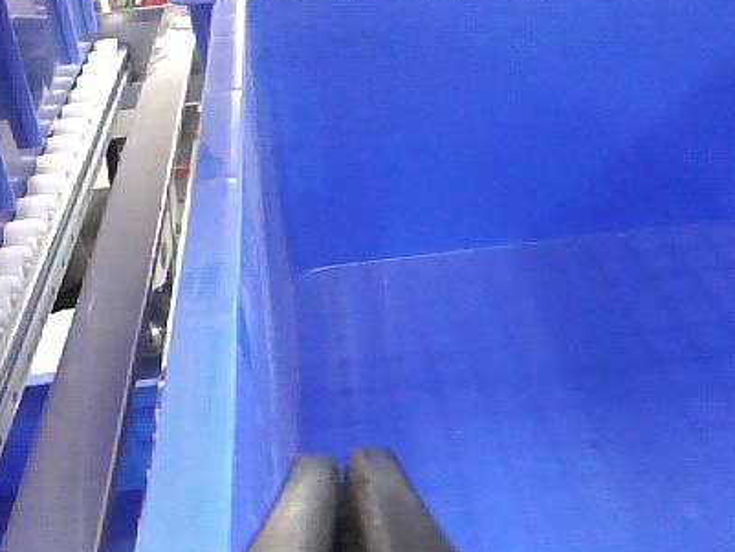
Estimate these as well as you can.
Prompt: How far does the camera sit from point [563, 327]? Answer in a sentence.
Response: Looking through the camera, point [563, 327] is about 45.3 centimeters away.

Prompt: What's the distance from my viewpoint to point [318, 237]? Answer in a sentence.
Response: Point [318, 237] has a depth from the camera of 49.2 centimeters.

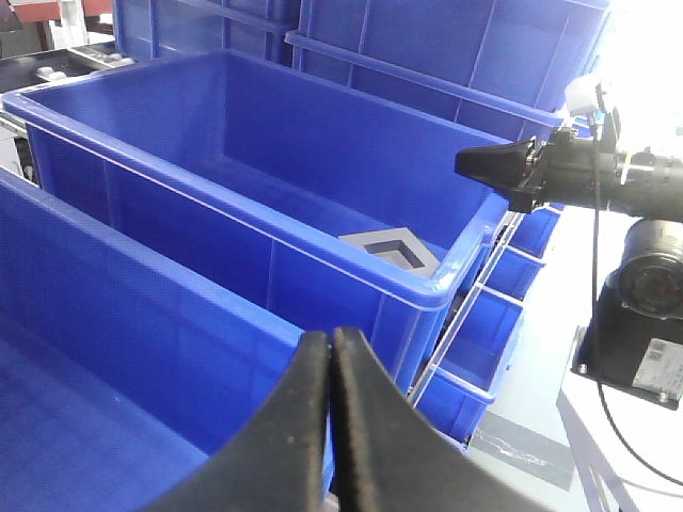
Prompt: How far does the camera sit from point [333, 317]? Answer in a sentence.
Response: Looking through the camera, point [333, 317] is about 42.7 centimeters away.

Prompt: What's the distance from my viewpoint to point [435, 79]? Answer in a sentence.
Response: Point [435, 79] has a depth from the camera of 78.9 centimeters.

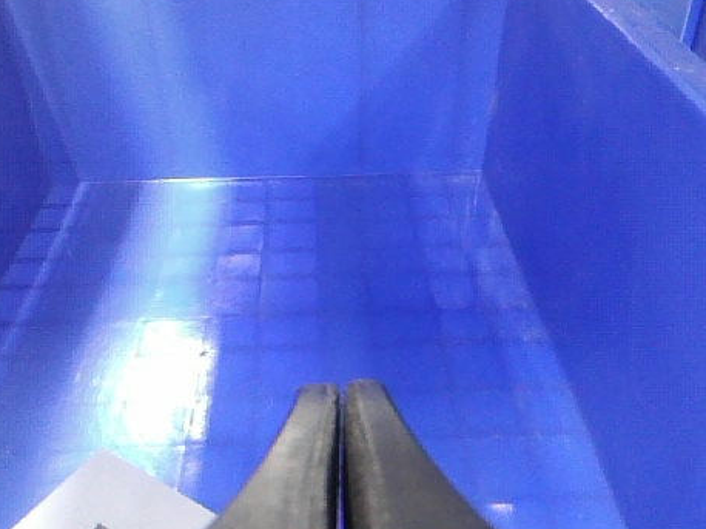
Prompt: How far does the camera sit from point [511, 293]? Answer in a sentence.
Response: Looking through the camera, point [511, 293] is about 44.7 centimeters away.

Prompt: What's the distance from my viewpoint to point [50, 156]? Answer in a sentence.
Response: Point [50, 156] has a depth from the camera of 53.0 centimeters.

